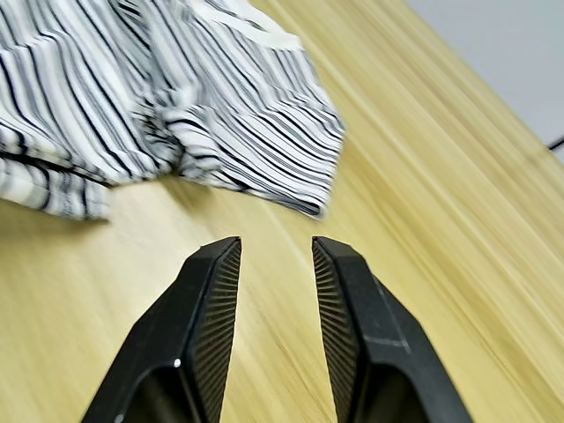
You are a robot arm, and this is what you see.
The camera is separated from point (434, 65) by 515 millimetres.
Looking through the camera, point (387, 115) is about 330 millimetres away.
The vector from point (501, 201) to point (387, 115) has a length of 188 millimetres.
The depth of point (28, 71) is 150 millimetres.
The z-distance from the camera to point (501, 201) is 347 millimetres.
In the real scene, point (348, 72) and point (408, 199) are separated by 191 millimetres, point to point.
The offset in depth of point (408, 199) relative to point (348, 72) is -78 millimetres.
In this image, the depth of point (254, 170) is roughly 199 millimetres.
